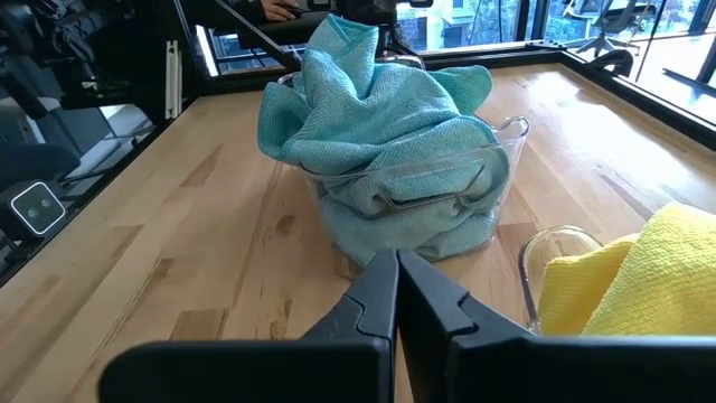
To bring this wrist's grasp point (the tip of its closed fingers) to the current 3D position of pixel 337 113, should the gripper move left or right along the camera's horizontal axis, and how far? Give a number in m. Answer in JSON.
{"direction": "left", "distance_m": 0.030}

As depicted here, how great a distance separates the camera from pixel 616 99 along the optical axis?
542mm

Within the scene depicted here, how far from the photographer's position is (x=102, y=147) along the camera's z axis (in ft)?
9.44

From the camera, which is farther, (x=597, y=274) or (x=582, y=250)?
(x=582, y=250)

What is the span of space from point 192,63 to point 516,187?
2.103 ft

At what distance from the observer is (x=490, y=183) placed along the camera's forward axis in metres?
0.26

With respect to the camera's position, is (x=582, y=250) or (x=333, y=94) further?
(x=582, y=250)

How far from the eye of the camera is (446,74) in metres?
0.34

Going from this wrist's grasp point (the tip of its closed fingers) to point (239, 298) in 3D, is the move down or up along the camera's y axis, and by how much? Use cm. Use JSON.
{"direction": "down", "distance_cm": 5.8}

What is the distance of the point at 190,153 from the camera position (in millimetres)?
521

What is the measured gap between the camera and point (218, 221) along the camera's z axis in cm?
37.9

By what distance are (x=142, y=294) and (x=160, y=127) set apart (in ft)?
1.36

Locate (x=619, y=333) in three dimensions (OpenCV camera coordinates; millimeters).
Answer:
(90, 46, 128)

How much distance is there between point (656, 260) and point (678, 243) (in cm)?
1.3

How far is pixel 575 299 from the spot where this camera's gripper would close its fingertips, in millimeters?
95

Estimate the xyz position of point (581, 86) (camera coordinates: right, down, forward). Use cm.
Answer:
(35.7, -19.2, 59.4)

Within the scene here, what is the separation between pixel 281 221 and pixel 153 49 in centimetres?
59.9

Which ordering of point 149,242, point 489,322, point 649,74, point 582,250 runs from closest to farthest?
point 489,322, point 582,250, point 149,242, point 649,74

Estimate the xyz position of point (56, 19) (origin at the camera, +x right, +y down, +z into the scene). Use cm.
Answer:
(-56.8, -33.7, 66.1)

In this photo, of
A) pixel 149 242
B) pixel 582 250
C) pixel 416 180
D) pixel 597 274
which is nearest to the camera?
pixel 597 274

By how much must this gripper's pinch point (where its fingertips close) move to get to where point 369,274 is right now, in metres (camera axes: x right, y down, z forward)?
(-0.009, -0.002, -0.024)

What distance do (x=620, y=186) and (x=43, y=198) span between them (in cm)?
59.6

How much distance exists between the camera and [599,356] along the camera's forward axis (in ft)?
0.11

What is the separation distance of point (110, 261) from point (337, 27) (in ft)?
0.99

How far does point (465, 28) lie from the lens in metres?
2.82

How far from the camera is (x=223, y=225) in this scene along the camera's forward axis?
14.69 inches
